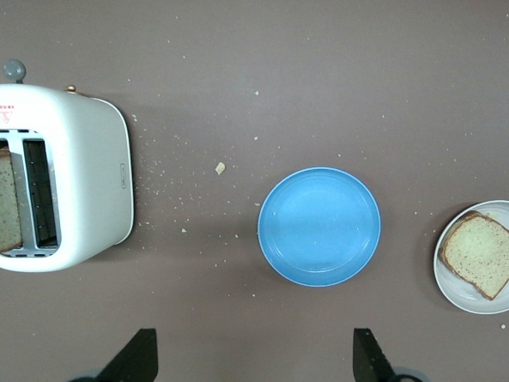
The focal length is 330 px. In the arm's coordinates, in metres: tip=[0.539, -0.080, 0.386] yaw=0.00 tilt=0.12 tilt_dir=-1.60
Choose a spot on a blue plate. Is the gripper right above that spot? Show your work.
Blue plate: at (319, 223)
Spot straight below the gripper: (271, 200)
Gap right in the picture ≈ 0.079 m
Gap up in the picture ≈ -0.041 m
Picture right, in the arm's axes = (cos(yaw), sin(yaw)) = (cos(0.00), sin(0.00)) = (1.000, 0.000)
Picture up, in the arm's axes = (-sin(yaw), cos(yaw)) = (0.000, 1.000)
Move = gap right × picture right + gap up × picture up = 0.079 × (1.000, 0.000) + (-0.041) × (0.000, 1.000) = (0.079, -0.041) m
Goal = tip + move = (0.539, -0.080) + (0.079, -0.041) = (0.618, -0.121) m
Distance to move = √(0.079² + (-0.041)²) = 0.089 m
Lined up (within 0.02 m)? 0.089 ≥ 0.02, so no
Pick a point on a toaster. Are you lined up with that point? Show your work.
Toaster: at (65, 141)
Spot straight below the gripper: (271, 200)
Gap right in the picture ≈ -0.229 m
Gap up in the picture ≈ 0.098 m
Picture right, in the arm's axes = (cos(yaw), sin(yaw)) = (cos(0.00), sin(0.00)) = (1.000, 0.000)
Picture up, in the arm's axes = (-sin(yaw), cos(yaw)) = (0.000, 1.000)
Move = gap right × picture right + gap up × picture up = -0.229 × (1.000, 0.000) + 0.098 × (0.000, 1.000) = (-0.229, 0.098) m
Goal = tip + move = (0.539, -0.080) + (-0.229, 0.098) = (0.310, 0.018) m
Distance to move = √((-0.229)² + 0.098²) = 0.249 m
Lined up (within 0.02 m)? 0.249 ≥ 0.02, so no
